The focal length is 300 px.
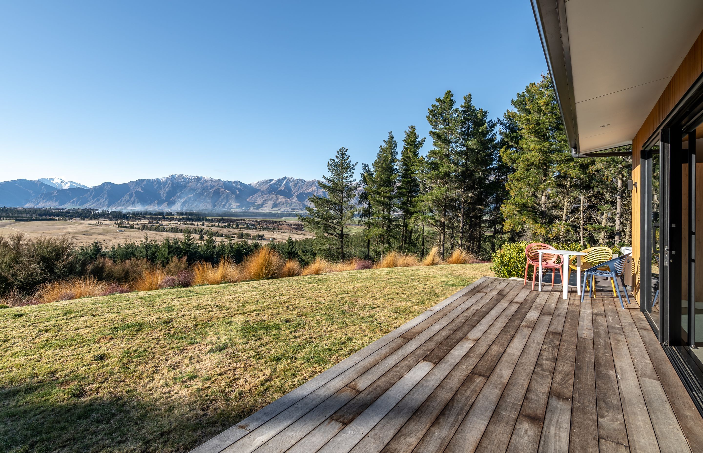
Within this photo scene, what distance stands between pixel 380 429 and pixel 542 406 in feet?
3.14

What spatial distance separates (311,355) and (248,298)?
8.29 ft

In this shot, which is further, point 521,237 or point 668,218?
point 521,237

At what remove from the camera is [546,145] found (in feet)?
40.7

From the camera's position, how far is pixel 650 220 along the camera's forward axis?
325cm

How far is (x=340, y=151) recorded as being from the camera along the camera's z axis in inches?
850

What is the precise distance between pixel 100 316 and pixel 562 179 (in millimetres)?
15493

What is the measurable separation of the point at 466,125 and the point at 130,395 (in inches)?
705

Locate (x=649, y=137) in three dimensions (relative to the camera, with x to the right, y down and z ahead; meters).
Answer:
(3.27, -0.97, 3.31)

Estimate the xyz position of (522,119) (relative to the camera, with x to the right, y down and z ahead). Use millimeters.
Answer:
(7769, -4849, 13688)

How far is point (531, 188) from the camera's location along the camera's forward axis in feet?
44.6

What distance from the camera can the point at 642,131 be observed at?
377 cm

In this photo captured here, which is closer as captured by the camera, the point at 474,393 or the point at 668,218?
the point at 474,393

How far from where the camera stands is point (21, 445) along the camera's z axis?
1.55 m

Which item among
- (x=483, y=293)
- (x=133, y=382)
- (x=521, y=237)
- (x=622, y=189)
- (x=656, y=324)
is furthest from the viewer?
(x=521, y=237)

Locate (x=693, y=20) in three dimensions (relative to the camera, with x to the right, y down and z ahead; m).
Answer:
(1.94, -1.17, 1.71)

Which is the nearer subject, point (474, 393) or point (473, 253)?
point (474, 393)

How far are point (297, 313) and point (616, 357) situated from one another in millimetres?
3233

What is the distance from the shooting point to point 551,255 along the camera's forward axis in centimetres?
489

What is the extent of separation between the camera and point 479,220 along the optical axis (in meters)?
18.5

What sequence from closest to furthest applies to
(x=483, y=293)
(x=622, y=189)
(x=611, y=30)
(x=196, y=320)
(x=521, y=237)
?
(x=611, y=30) < (x=196, y=320) < (x=483, y=293) < (x=622, y=189) < (x=521, y=237)

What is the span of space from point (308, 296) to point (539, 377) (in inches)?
140

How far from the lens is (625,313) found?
3480mm
